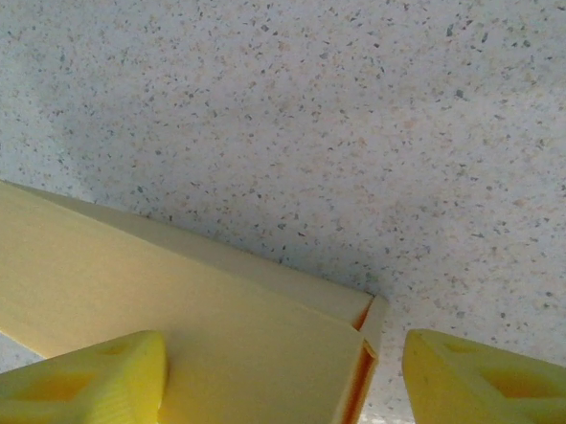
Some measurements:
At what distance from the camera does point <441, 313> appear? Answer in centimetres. approx. 18.1 centimeters
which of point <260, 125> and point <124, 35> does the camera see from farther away point <124, 35>
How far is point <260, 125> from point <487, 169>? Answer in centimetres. approx. 11.9 centimeters
